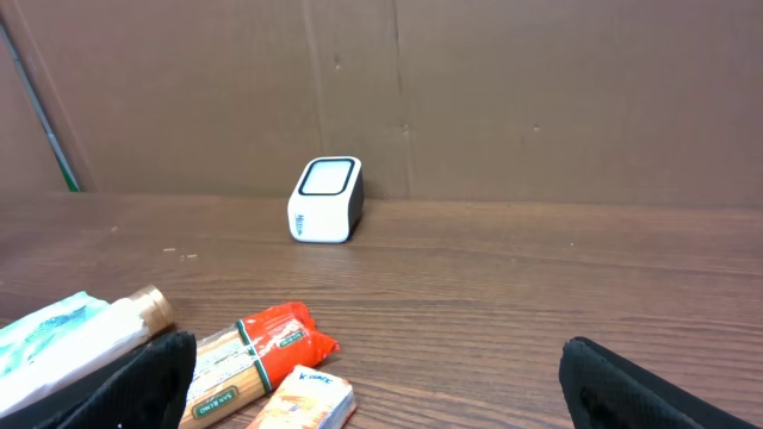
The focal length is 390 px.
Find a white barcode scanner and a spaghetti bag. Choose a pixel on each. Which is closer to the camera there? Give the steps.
White barcode scanner: at (327, 196), depth: about 53.8 cm
Spaghetti bag: at (250, 355), depth: about 31.3 cm
Compare the depths: 31.3 < 53.8
Answer: spaghetti bag
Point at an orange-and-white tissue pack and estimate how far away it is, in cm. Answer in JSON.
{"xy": [311, 404], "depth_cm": 27.0}
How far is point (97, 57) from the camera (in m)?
0.760
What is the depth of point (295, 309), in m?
0.373
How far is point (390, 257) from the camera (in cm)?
49.4
